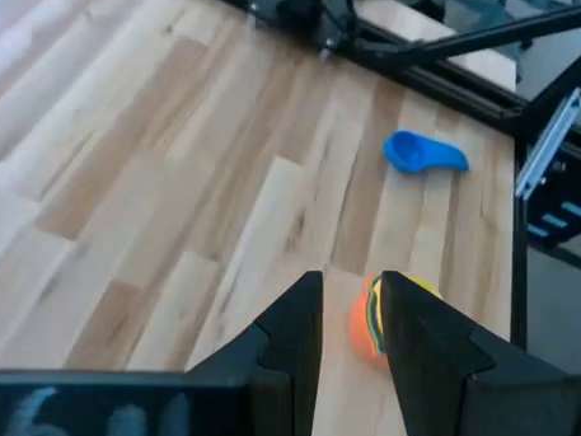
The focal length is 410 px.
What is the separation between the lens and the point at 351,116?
1.743 ft

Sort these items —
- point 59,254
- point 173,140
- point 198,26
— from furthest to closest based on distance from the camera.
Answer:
point 198,26 → point 173,140 → point 59,254

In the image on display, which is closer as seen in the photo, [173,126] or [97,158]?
[97,158]

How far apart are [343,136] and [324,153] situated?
4.0 centimetres

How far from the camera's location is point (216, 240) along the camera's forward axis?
0.409 m

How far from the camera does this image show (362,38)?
22.73 inches

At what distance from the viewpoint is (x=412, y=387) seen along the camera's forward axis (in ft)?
0.261

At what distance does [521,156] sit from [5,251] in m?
0.633

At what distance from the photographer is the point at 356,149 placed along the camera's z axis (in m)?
0.508

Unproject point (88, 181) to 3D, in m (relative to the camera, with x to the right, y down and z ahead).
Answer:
(-0.191, -0.035, 0.404)

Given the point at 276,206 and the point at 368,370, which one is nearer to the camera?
the point at 368,370

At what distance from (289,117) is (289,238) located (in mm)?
161

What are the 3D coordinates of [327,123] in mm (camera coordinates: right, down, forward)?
(47, -118, 514)

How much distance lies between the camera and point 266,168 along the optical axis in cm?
46.1

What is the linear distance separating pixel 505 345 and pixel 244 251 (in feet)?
1.166

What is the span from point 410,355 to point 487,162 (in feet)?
1.814

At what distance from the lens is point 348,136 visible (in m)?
0.515

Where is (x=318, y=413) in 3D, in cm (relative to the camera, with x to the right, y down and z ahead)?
(2.5, 17.2, 35.9)

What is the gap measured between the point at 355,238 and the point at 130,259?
0.743 ft

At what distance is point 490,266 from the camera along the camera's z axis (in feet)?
1.572

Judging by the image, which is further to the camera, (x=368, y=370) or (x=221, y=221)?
(x=221, y=221)

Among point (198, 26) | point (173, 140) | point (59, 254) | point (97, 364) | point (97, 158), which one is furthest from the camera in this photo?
point (198, 26)

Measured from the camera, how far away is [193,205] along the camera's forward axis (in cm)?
42.0
